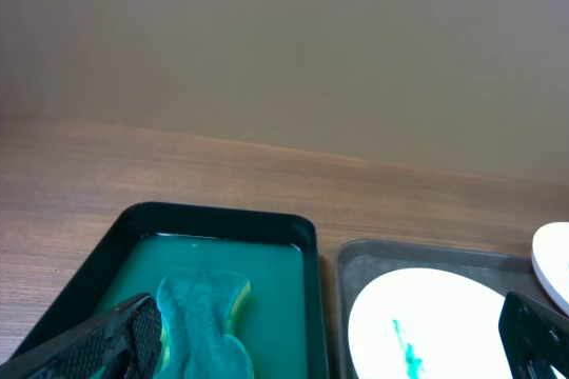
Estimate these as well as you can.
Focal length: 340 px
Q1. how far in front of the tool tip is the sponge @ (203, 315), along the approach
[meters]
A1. approx. 0.111 m

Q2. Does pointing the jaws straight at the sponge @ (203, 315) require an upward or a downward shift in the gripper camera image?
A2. down

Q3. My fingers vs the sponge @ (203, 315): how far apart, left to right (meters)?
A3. left: 0.091 m

